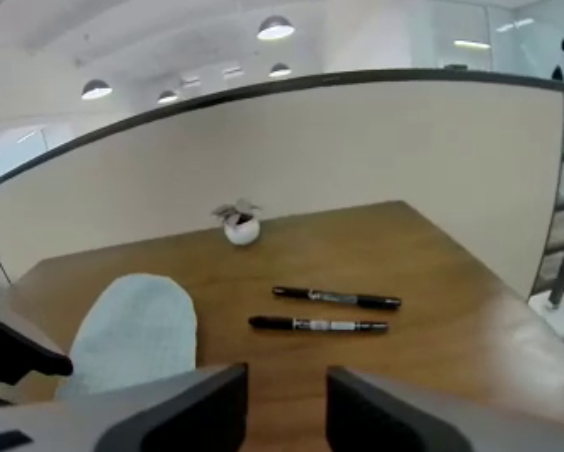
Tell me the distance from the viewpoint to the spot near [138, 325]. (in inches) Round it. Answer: 9 in
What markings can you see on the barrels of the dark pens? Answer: They have pale printed labels or lettering along their barrels.
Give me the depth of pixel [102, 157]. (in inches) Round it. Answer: 20 in
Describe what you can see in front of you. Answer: A brown wooden table holds two black markers, a small plant in a round white pot and a pale blue rounded item, with a light partition behind it and dome lamps hanging from the ceiling.
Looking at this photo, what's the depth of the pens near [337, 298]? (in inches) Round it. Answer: 11 in
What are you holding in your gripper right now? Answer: Nothing
